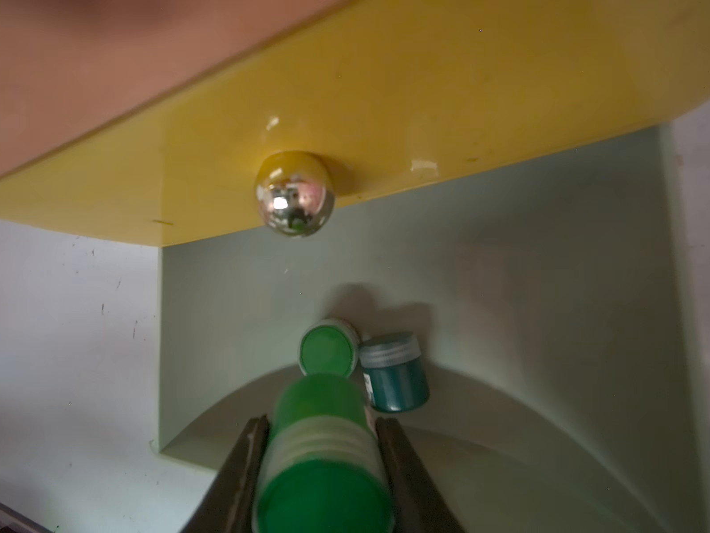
What's the depth to point (x=123, y=465)?
(1) 61 cm
(2) 41 cm
(3) 27 cm
(4) 92 cm
3
Is point (x=401, y=467) further away from the camera than point (x=66, y=507)?
(1) No
(2) Yes
1
Given point (x=506, y=144) and point (x=27, y=257), return the one farther from the camera.
(1) point (x=27, y=257)
(2) point (x=506, y=144)
1
Find the depth of point (x=183, y=274).
(1) 3 cm
(2) 5 cm
(3) 17 cm
(4) 9 cm
3
Depth reading at point (x=437, y=135)?
(1) 23 cm
(2) 8 cm
(3) 4 cm
(4) 13 cm
2
